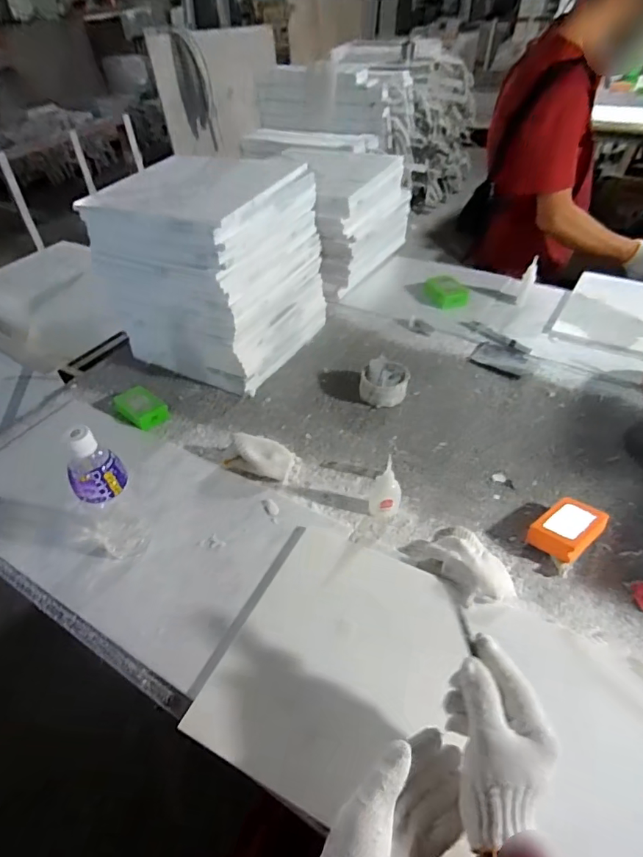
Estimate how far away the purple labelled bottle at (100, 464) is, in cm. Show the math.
Endpoints: (89, 428), (89, 504)
Physical size ≈ 8.8 cm
Size in the image = 504 − 428 = 76 px
Focal length ≈ 470 px
Distance from the camera = focal length × physical size ÷ size in the image = 470 × 8.8 ÷ 76 = 54.4 cm
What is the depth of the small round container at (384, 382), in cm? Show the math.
Endpoints: (384, 356), (384, 408)
Physical size ≈ 9.6 cm
Size in the image = 408 − 356 = 52 px
Distance from the camera = focal length × physical size ÷ size in the image = 470 × 9.6 ÷ 52 = 86.8 cm
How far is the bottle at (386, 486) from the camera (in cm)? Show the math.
Endpoints: (390, 455), (390, 516)
Physical size ≈ 8.6 cm
Size in the image = 516 − 455 = 61 px
Distance from the camera = focal length × physical size ÷ size in the image = 470 × 8.6 ÷ 61 = 66.3 cm
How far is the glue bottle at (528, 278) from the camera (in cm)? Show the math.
Endpoints: (536, 256), (519, 306)
Physical size ≈ 11.5 cm
Size in the image = √((536 − 519)² + (306 − 256)²) = 53 px
Distance from the camera = focal length × physical size ÷ size in the image = 470 × 11.5 ÷ 53 = 102.0 cm
